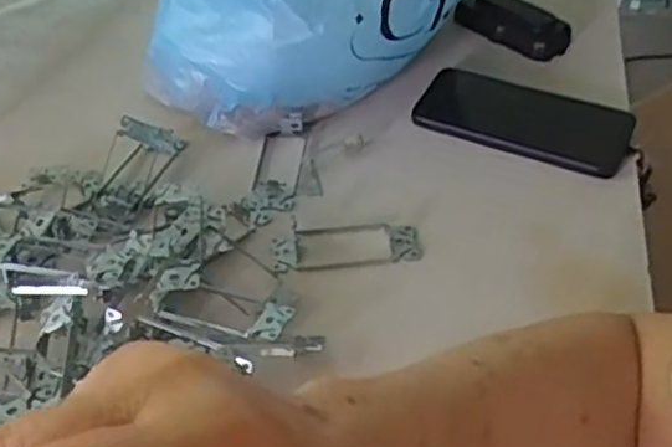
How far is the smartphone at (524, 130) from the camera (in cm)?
65.6
